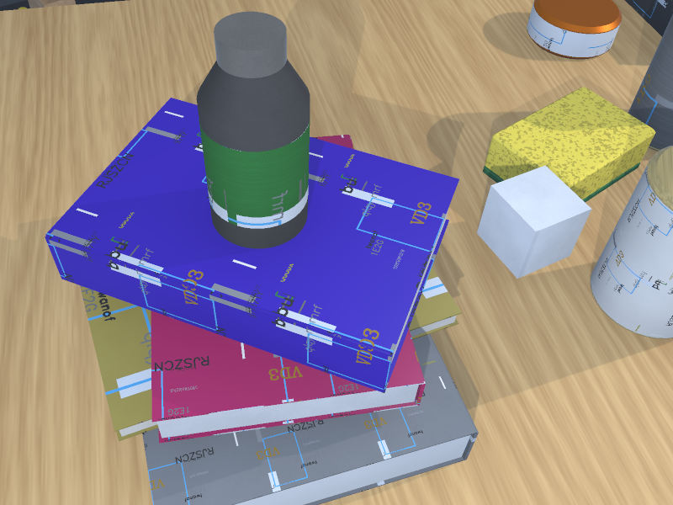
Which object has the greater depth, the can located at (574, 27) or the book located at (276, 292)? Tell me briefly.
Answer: The can, by depth.
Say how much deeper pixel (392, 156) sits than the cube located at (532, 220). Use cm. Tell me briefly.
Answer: 11.0 cm more distance.
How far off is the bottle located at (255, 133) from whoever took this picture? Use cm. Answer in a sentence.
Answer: The depth is 29.2 cm.
